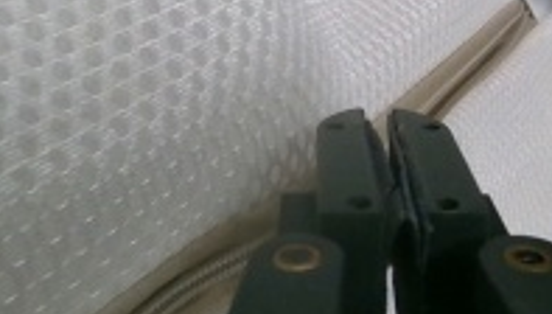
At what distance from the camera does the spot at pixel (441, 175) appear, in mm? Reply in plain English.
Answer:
Looking through the camera, the spot at pixel (441, 175) is about 82 millimetres away.
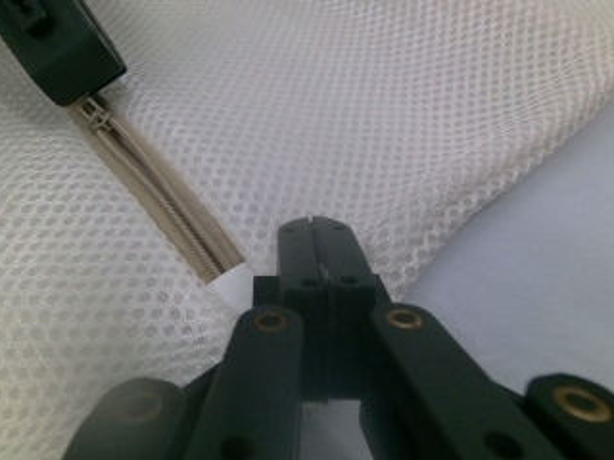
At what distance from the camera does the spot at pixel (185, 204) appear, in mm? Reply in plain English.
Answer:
Looking through the camera, the spot at pixel (185, 204) is about 98 millimetres away.
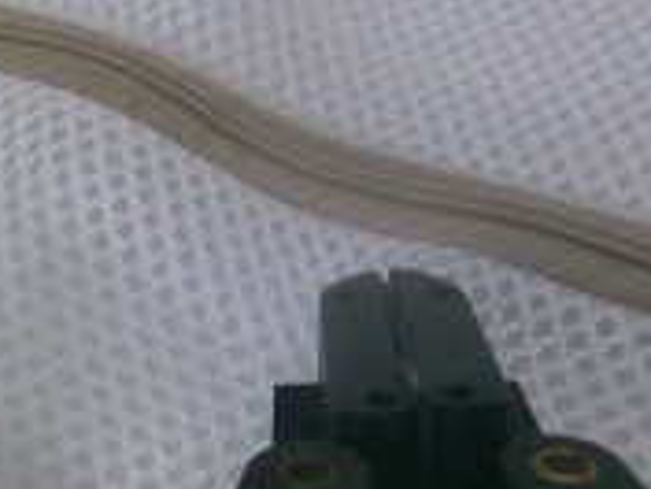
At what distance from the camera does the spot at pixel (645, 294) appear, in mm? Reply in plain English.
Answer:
Looking through the camera, the spot at pixel (645, 294) is about 125 millimetres away.
